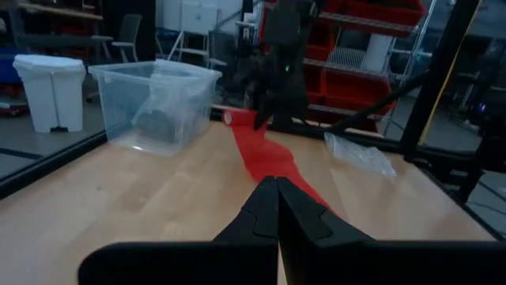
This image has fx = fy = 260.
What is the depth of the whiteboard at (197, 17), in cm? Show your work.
True size: about 65.9 cm
Opposite edges: (181, 15), (217, 20)
Apparent size = sqrt((217 - 181)^2 + (20 - 15)^2) = 36 px
Depth = focal length * true size / apparent size = 260 * 65.9 / 36 = 475.9 cm
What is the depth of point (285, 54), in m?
0.482
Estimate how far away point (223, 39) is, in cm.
338.4
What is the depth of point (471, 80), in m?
4.687
